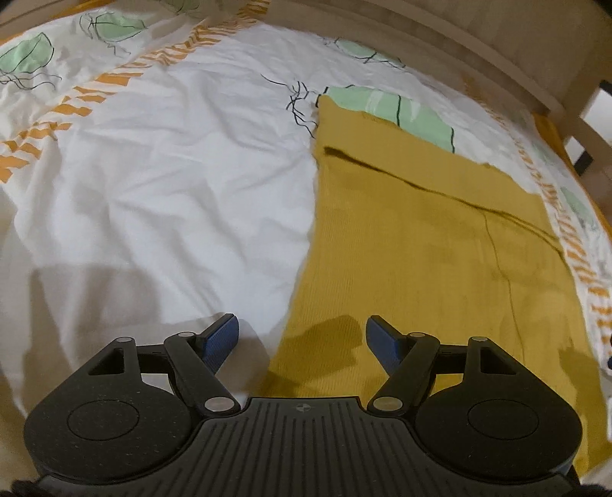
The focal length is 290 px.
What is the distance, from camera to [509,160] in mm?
454

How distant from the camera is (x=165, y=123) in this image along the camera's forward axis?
0.809ft

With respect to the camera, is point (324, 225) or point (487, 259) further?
point (487, 259)

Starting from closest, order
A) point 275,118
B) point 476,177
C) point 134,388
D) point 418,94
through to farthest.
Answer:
point 134,388 → point 275,118 → point 476,177 → point 418,94

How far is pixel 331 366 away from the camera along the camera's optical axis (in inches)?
5.76

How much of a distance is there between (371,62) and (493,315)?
70.9 centimetres

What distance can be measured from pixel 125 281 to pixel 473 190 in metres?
0.385

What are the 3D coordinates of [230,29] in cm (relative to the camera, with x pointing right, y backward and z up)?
(-18.5, -54.8, 59.0)

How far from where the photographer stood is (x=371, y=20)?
0.830m

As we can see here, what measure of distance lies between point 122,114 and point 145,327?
0.839ft

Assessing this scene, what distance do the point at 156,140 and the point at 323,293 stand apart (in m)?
0.209

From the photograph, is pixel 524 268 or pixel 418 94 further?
pixel 418 94

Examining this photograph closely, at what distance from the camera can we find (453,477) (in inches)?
1.41

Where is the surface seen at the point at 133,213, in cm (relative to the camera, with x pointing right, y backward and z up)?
(-12.0, -17.7, 3.1)

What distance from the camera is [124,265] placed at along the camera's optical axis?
0.152 meters

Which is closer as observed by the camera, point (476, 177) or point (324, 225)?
point (324, 225)

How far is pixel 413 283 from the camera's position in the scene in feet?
0.656

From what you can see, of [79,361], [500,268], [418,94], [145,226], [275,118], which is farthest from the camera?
[418,94]

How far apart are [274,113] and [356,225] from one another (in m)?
0.188

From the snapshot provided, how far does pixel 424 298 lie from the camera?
0.636 feet

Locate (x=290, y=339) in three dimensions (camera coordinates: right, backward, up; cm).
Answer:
(-0.6, -15.0, -4.5)

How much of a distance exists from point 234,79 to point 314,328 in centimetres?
37.3

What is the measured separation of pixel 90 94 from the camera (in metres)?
0.259
